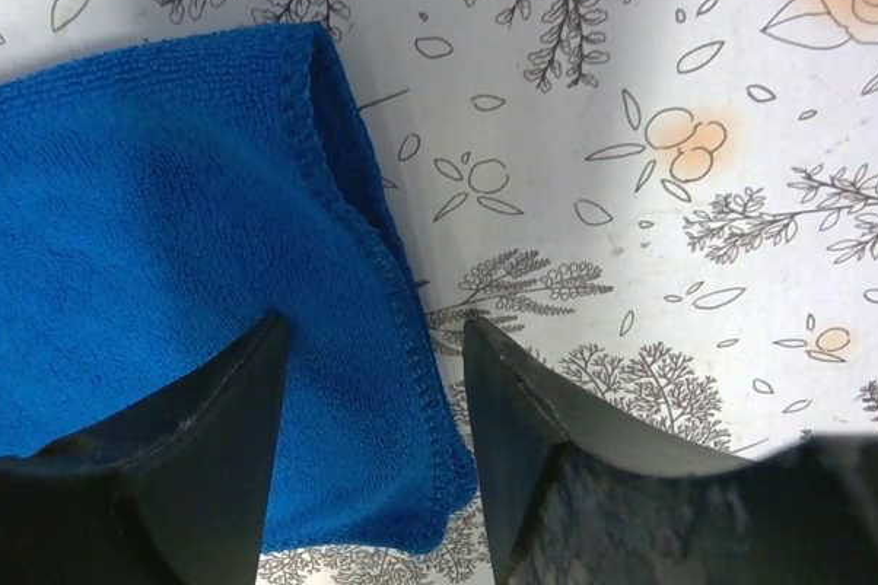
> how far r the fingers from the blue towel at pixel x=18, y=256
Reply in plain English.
Around 8.3 centimeters, I'd say.
